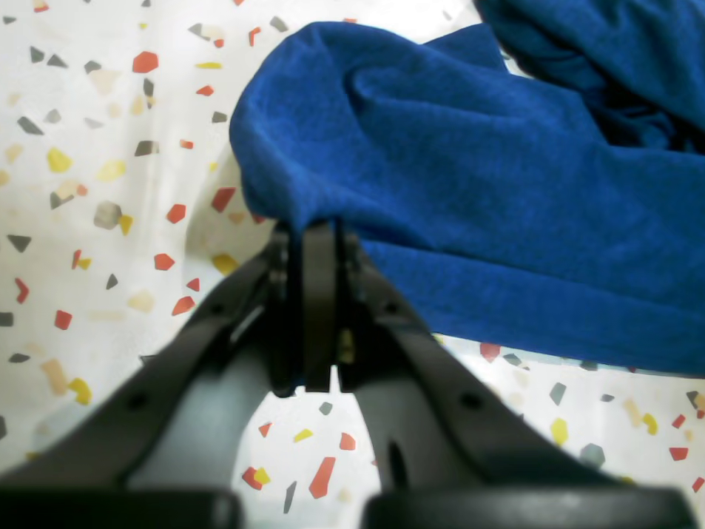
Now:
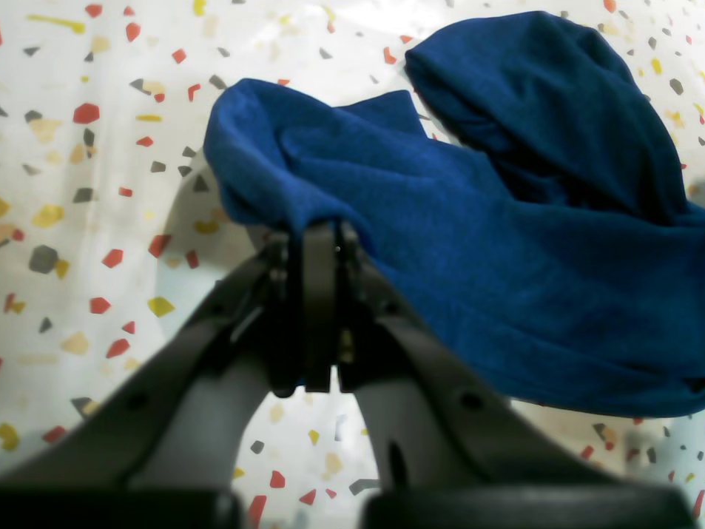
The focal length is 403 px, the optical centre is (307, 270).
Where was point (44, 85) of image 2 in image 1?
[103, 33]
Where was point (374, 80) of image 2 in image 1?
[447, 16]
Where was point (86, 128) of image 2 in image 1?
[146, 78]
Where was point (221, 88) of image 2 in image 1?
[283, 32]
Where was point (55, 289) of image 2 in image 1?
[120, 245]
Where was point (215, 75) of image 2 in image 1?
[277, 17]
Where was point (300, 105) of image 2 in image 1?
[374, 42]
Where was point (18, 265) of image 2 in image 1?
[83, 221]
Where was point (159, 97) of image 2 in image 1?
[218, 42]
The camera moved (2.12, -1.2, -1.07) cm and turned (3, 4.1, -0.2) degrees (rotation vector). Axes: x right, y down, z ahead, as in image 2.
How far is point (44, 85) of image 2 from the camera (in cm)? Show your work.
Match in image 1: (103, 33)
Lens distortion: small
Corrected for the turn = (103, 33) rotated by (-3, -4.1, 0.2) degrees = (73, 51)
Shift in y = 51 - 85 = -34 px
Pixels from centre = 51 - 270 = -219 px
Depth = (focal length × move down - pixels from centre × move ahead) / shift = (403 × (-1.2) - (-219) × (-1.07)) / (-34) = (-483.6 - 234.33) / (-34) = -717.93 / (-34) = 21.1 cm
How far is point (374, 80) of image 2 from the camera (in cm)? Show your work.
Match in image 1: (447, 16)
Lens distortion: small
Corrected for the turn = (447, 16) rotated by (-3, -4.1, 0.2) degrees = (413, 50)
Shift in x = 413 - 374 = 39 px
Pixels from centre = 413 - 307 = 106 px
Depth = (focal length × move right - pixels from centre × move ahead) / shift = (403 × 2.12 - 106 × (-1.07)) / 39 = (854.36 - (-113.42)) / 39 = 967.78 / 39 = 24.8 cm
